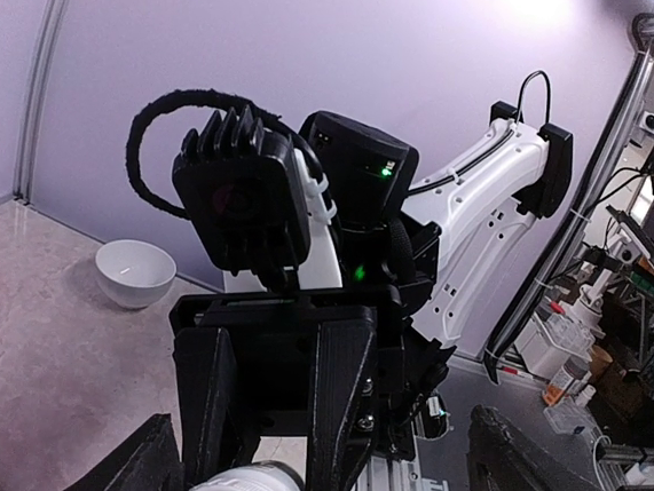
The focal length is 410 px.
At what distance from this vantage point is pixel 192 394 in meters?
0.129

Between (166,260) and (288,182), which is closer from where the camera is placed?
(288,182)

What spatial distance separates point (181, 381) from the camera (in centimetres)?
13.4

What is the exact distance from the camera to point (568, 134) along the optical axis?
0.360 meters

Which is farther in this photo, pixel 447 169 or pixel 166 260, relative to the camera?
pixel 166 260

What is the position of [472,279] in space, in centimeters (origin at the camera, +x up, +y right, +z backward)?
(-4.0, 16.9, -44.9)

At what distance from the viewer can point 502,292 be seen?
722mm

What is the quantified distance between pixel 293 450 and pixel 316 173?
1.293ft

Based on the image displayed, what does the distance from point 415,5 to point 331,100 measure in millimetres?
203

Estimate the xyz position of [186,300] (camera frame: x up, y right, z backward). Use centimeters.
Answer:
(-2.5, -6.3, -17.2)

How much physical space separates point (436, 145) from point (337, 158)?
45.4 cm

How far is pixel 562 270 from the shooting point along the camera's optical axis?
66.2 centimetres

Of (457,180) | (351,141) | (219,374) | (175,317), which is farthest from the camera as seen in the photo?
(457,180)

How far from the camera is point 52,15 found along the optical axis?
52.8 centimetres

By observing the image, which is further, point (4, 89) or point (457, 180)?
point (4, 89)

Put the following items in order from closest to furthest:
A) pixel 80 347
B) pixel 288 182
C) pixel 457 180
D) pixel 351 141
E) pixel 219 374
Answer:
pixel 288 182 → pixel 219 374 → pixel 351 141 → pixel 457 180 → pixel 80 347

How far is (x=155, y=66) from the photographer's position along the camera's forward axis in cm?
58.8

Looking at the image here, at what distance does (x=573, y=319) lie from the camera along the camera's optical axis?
0.793 meters

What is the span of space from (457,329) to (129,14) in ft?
2.304

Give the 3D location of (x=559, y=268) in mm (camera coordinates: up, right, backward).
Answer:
(-45, 433, -669)

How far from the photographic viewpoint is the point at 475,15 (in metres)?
0.534

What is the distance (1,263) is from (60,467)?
0.347 m

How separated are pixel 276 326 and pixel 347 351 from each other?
3.0cm
